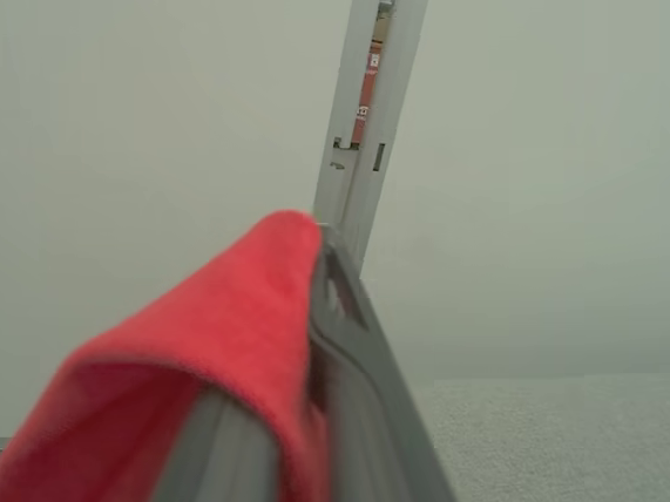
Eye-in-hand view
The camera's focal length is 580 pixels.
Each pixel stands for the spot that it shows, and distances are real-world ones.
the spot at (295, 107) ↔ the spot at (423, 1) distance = 7.3 inches
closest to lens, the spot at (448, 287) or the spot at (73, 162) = the spot at (73, 162)
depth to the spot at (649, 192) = 33.5 inches
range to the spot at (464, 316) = 33.2 inches
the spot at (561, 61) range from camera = 28.2 inches
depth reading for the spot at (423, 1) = 24.9 inches
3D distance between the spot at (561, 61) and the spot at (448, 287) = 12.8 inches
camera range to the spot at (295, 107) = 25.3 inches
